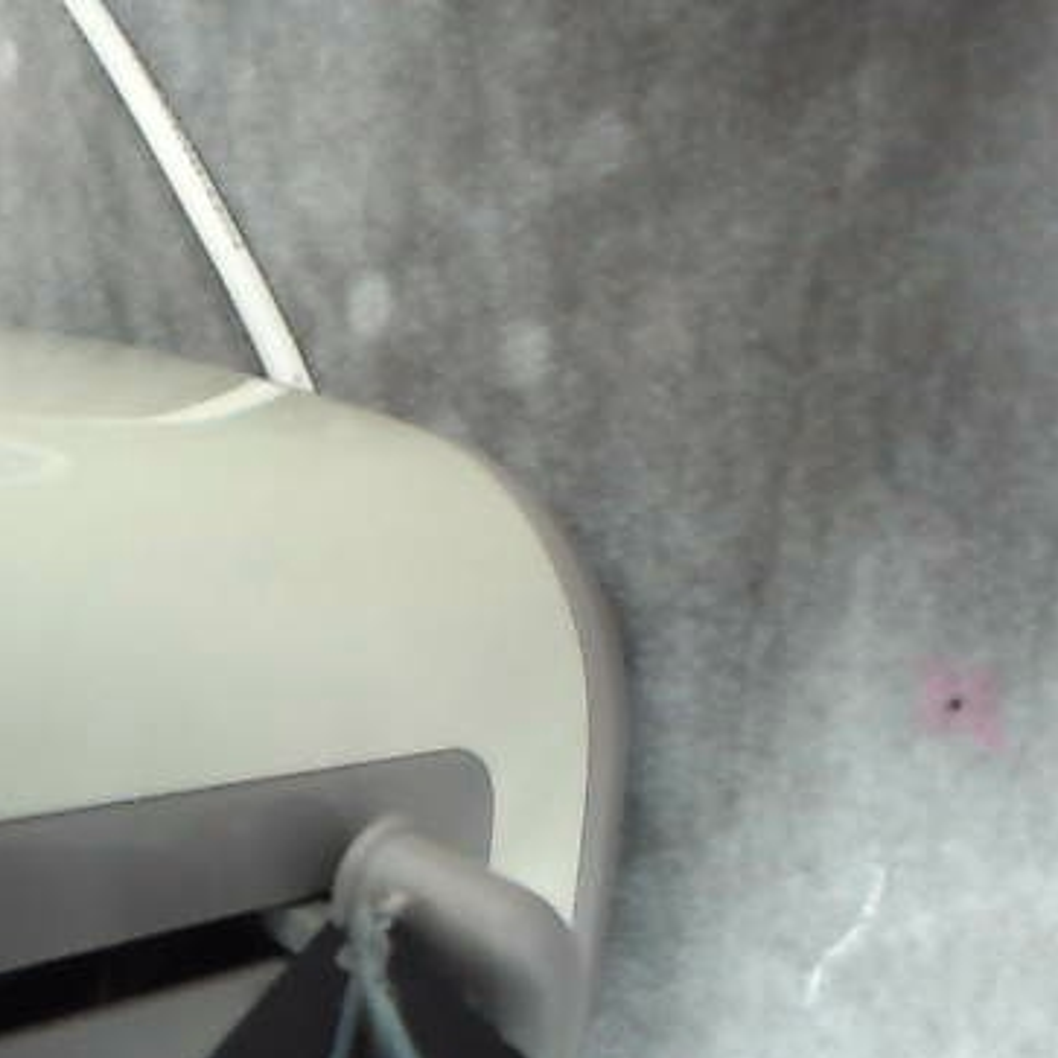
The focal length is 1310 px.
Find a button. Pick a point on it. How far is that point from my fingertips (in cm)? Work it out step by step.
Where the fingertips would meet: at (388, 948), depth: about 13.4 cm
Button: at (441, 887), depth: about 13.6 cm
Ahead = object depth - fingertip depth = 13.6 - 13.4 = 0.2 cm
Right of the fingertips: about 0.5 cm
Down from the fingertips: about -0.6 cm
Total distance = sqrt(ahead^2 + right^2 + down^2) = sqrt(0.2^2 + 0.5^2 + (-0.6)^2) = 0.8 cm
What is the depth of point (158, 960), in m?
0.14
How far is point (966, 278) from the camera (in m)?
0.16
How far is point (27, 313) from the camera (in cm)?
31.1
